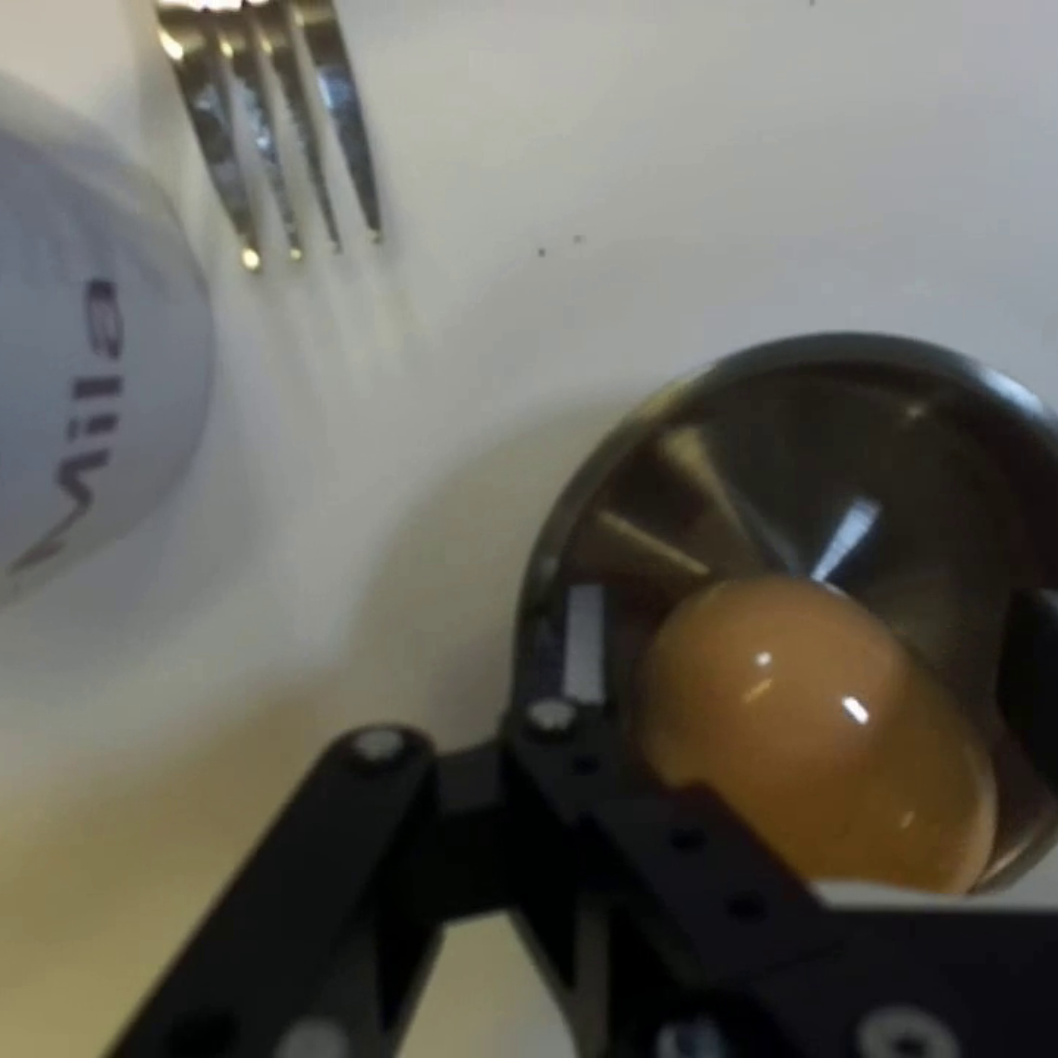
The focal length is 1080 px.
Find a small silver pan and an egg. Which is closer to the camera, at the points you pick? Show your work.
Small silver pan: at (919, 441), depth ~ 19.0 cm
Egg: at (817, 720), depth ~ 16.2 cm
Comparison: 16.2 < 19.0
Answer: egg
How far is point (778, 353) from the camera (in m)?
0.181
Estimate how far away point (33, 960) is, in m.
0.190
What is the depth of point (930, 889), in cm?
16.2
